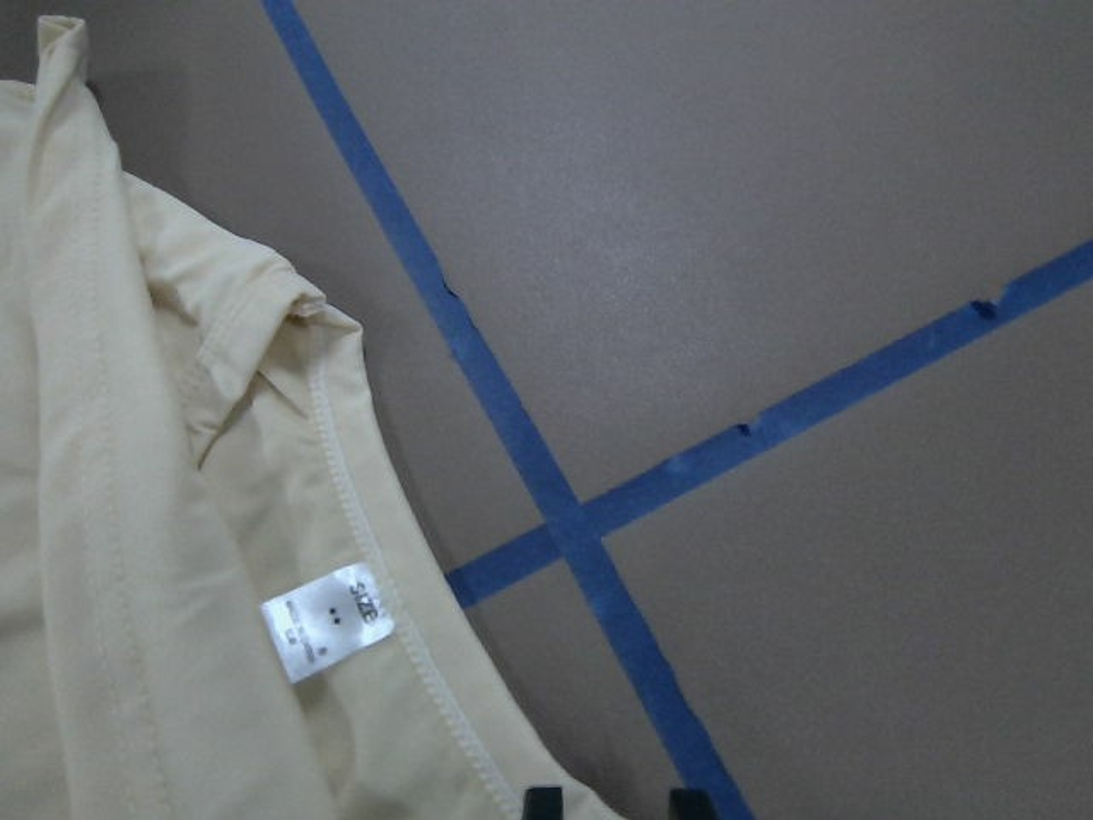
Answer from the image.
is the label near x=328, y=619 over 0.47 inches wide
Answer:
yes
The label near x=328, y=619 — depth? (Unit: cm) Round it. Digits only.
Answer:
19
